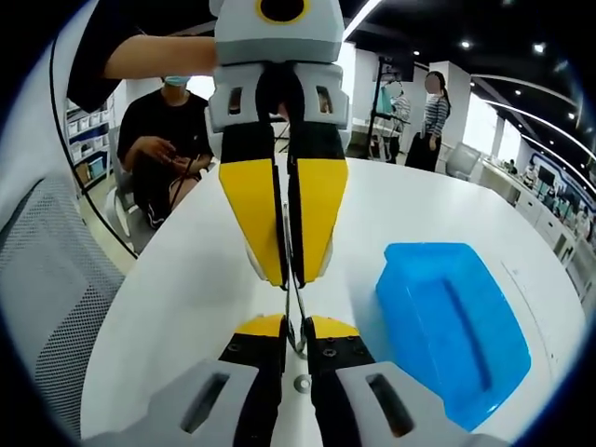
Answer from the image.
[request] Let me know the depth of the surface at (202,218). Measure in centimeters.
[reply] 25.8 centimeters.
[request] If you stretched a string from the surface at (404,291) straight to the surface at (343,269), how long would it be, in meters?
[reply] 0.082 meters.
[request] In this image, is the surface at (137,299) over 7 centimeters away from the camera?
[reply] Yep.
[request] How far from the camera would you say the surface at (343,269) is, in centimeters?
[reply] 19.9 centimeters.
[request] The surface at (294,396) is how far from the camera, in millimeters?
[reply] 97 millimeters.
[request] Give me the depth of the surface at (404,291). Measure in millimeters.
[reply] 123 millimeters.
